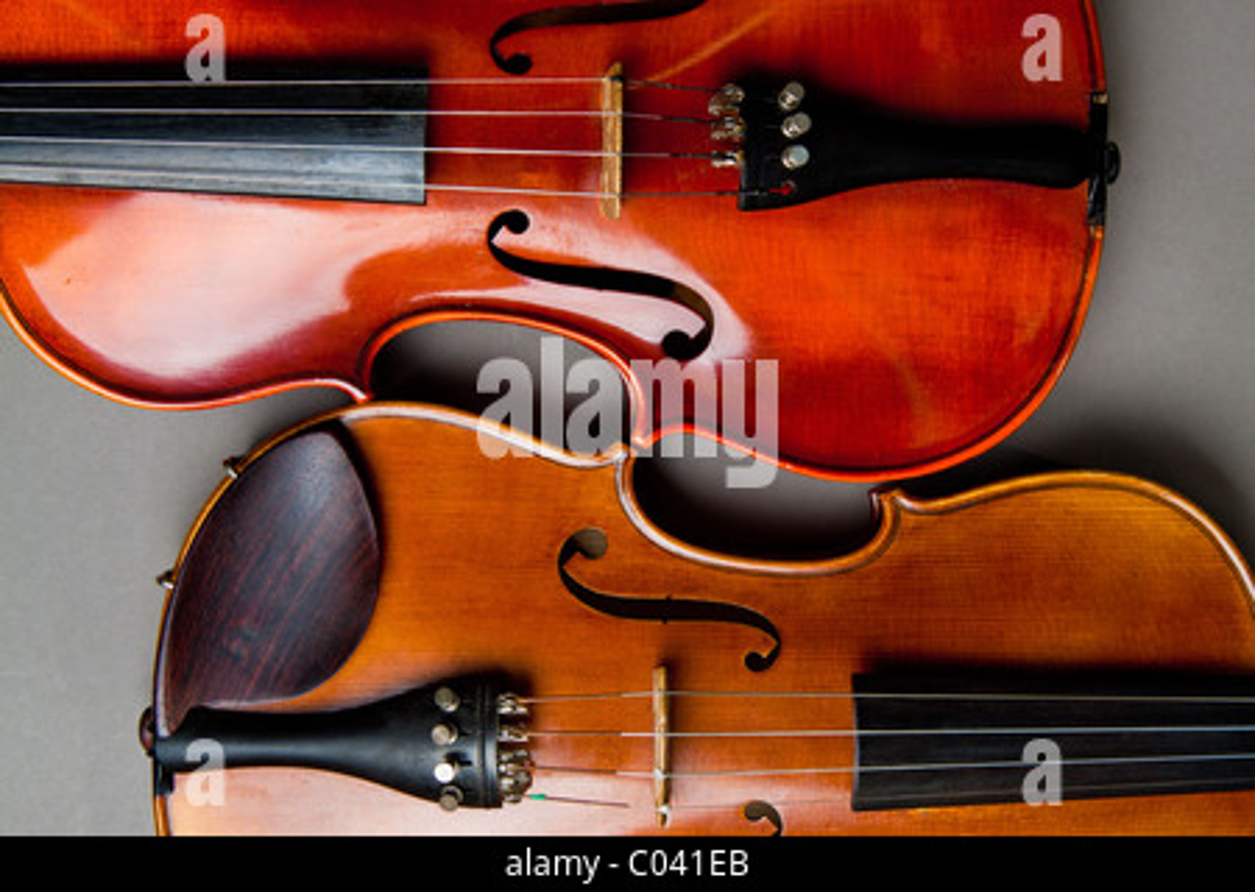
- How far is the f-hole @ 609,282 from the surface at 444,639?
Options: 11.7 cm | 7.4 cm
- 11.7 cm
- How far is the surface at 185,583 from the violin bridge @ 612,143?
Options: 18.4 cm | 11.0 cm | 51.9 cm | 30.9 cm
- 18.4 cm
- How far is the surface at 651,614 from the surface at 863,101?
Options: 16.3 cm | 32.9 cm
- 16.3 cm
